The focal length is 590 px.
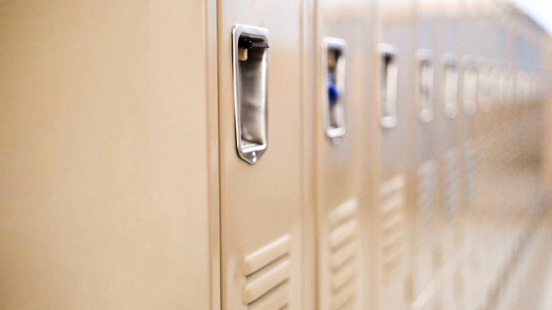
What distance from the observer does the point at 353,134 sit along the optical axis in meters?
1.68

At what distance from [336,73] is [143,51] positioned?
2.44 feet

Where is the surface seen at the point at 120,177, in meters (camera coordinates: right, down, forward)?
(-0.26, 0.04, 0.97)

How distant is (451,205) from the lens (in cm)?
297

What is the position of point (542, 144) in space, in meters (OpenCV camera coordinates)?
(3.53, -0.14, 7.79)

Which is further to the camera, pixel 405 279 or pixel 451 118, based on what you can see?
pixel 451 118

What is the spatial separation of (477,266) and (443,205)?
109cm

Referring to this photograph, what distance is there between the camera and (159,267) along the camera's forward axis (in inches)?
37.1

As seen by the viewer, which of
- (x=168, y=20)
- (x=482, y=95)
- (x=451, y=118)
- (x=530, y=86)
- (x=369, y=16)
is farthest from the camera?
(x=530, y=86)

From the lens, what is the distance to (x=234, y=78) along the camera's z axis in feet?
3.32

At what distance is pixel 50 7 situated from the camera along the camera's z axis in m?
1.04

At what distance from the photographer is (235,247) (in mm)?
1042

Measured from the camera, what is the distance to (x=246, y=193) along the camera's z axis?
107cm

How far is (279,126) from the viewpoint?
121cm

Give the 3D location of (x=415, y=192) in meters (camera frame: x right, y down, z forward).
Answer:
(0.56, 0.15, 2.34)

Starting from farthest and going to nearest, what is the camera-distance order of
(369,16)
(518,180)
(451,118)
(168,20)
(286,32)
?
(518,180) > (451,118) > (369,16) > (286,32) > (168,20)

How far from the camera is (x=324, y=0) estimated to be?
1454 millimetres

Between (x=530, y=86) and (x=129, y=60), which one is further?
(x=530, y=86)

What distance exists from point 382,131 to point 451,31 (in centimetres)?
127

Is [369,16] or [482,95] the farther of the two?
[482,95]

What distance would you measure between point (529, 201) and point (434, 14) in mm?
4525

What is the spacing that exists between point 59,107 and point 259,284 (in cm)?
50

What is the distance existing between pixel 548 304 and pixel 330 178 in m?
3.55
